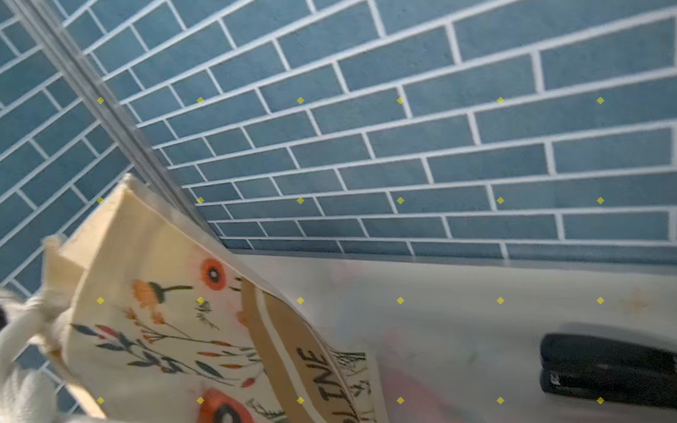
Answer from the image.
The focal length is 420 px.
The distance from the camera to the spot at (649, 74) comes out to 35.1 centimeters.
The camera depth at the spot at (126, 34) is 59.4 centimeters.
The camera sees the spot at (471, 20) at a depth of 38.5 centimeters.
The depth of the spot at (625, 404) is 33.8 centimeters.
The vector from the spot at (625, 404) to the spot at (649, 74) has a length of 24.1 centimeters.
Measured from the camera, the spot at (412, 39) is 41.8 centimeters away.
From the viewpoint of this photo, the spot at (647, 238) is 43.1 centimeters away.
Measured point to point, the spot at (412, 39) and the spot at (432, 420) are 33.7 centimeters apart.
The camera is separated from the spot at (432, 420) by 38.8 centimeters.
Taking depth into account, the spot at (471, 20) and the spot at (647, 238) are 26.3 centimeters apart.
